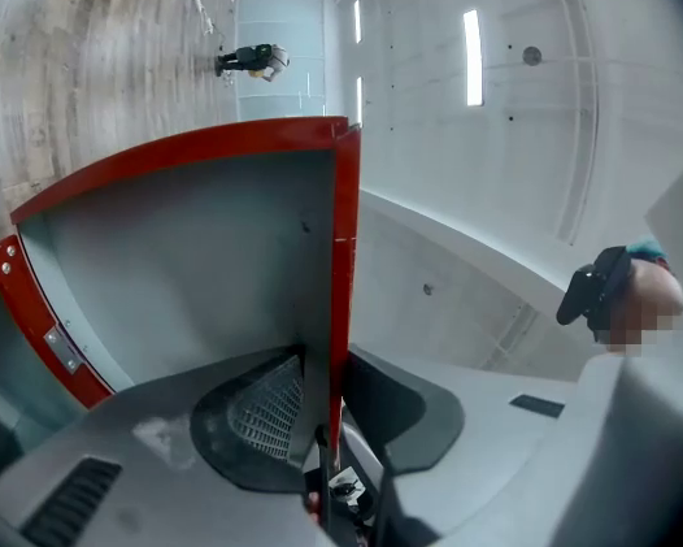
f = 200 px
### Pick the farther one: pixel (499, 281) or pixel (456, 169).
Pixel (456, 169).

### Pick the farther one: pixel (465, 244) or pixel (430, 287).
Pixel (430, 287).

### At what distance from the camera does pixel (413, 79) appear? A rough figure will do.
9 ft.

